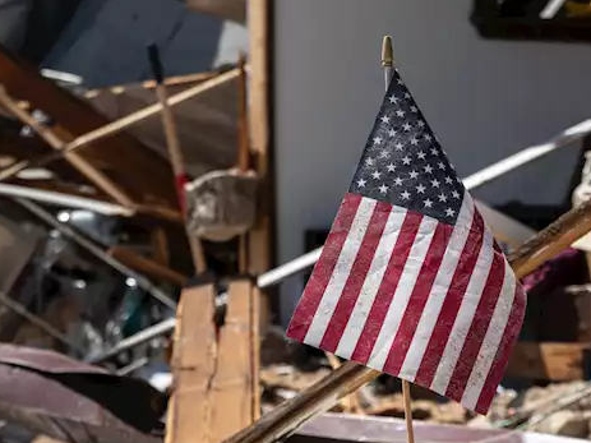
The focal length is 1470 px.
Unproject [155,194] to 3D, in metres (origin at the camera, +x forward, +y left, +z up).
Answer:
(10.06, 0.95, 0.18)

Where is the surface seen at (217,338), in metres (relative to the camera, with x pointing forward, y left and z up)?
(6.92, 0.36, -0.55)

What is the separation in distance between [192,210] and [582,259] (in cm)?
233

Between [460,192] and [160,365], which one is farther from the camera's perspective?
[160,365]

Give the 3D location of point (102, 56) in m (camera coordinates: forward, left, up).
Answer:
(15.36, 1.98, 1.70)

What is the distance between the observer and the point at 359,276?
3.16m

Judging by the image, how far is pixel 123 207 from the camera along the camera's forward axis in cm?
922

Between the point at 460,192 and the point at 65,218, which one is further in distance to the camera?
the point at 65,218

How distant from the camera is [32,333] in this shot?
10384 millimetres

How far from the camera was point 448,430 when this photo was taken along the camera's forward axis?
5.08 metres

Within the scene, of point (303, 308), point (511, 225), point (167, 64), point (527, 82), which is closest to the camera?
point (303, 308)

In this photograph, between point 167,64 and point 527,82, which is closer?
point 527,82

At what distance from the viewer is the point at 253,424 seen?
12.6ft

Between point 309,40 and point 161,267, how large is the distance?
1674 millimetres

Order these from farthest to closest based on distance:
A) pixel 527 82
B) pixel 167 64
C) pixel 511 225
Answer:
pixel 167 64 > pixel 527 82 > pixel 511 225

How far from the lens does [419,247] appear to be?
3.16 metres

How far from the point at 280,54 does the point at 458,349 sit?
604 cm

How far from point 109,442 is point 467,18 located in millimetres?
4426

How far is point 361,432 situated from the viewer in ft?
16.9

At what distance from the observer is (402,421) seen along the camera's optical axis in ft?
18.4

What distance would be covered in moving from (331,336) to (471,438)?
6.50 feet

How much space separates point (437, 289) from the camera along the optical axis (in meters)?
3.15

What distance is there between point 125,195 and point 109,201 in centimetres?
13
